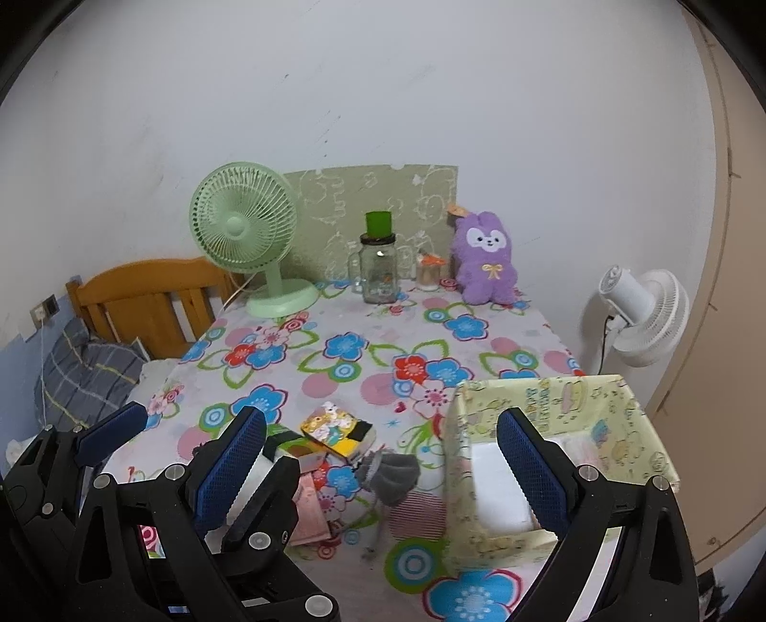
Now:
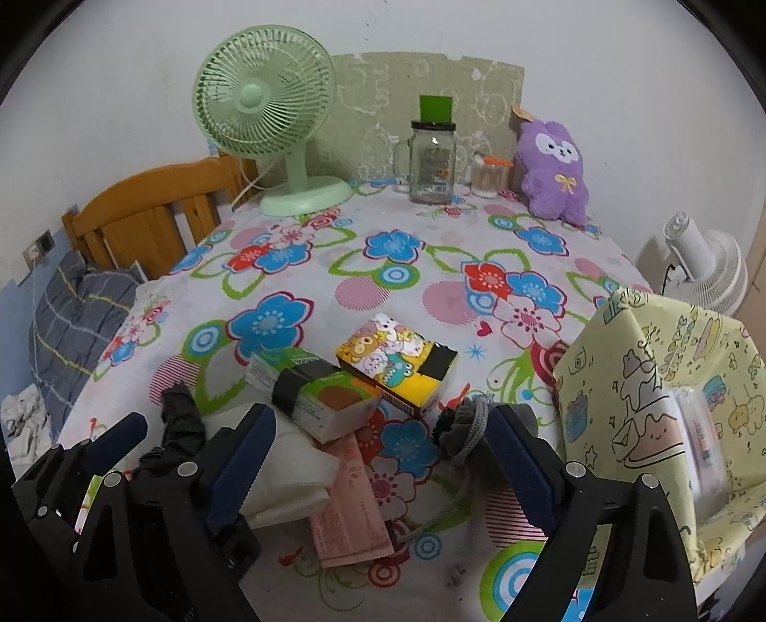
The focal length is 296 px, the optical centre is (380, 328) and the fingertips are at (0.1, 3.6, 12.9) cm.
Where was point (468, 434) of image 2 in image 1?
[368, 470]
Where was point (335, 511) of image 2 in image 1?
[297, 514]
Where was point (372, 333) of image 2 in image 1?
[321, 414]
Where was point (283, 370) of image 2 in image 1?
[268, 436]
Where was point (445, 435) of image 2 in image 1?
[357, 471]
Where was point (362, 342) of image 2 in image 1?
[315, 420]
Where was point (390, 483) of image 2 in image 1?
[331, 501]
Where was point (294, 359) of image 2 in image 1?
[275, 430]
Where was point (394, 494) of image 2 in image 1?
[333, 506]
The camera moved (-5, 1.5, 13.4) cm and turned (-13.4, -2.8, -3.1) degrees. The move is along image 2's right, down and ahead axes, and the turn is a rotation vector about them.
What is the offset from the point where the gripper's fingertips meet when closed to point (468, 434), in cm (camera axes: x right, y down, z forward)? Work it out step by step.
In image 1: (368, 470)
Lens distortion: too large to triangulate
Estimated depth ≈ 14.2 cm
Right of the camera ≈ 4.6 cm
Down from the camera ≈ 5.5 cm
From the fingertips = (right, down, depth) - fingertips = (4.6, 5.5, 14.2) - (0.1, 3.6, 12.9) = (4.5, 1.9, 1.3) cm
Would closing now pinch that exact spot? no
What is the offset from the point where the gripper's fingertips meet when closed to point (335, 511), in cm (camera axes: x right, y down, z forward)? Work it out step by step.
In image 1: (297, 514)
Lens distortion: too large to triangulate
Estimated depth ≈ 13.8 cm
Right of the camera ≈ -2.5 cm
Down from the camera ≈ 10.1 cm
From the fingertips = (right, down, depth) - fingertips = (-2.5, 10.1, 13.8) - (0.1, 3.6, 12.9) = (-2.6, 6.5, 0.9) cm
Would closing now pinch that exact spot? no
